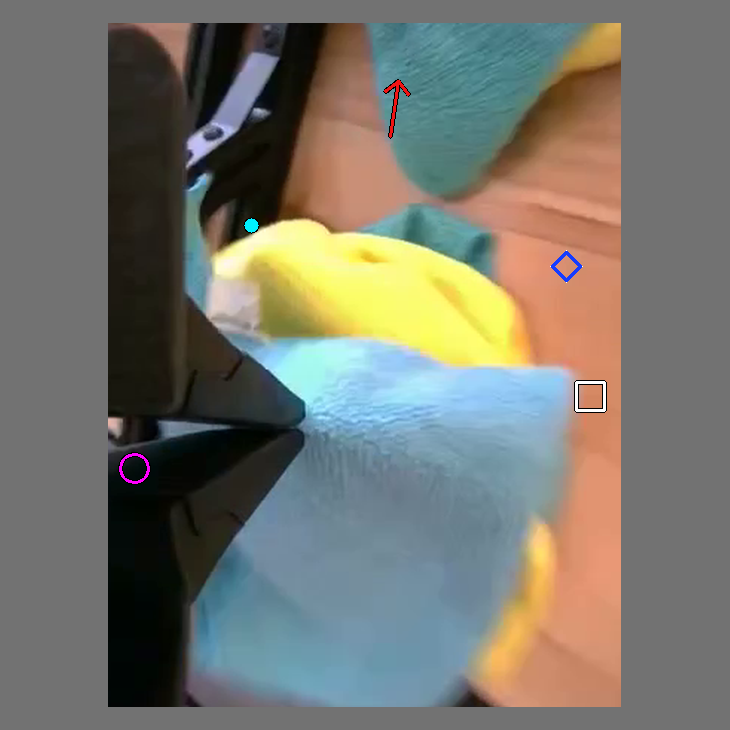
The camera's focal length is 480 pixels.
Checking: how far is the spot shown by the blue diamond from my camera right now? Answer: around 204 millimetres
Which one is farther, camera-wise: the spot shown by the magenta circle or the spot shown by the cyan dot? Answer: the spot shown by the cyan dot
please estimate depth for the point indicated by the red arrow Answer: around 196 millimetres
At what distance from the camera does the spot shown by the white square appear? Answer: around 203 millimetres
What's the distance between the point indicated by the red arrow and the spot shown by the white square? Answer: around 151 millimetres
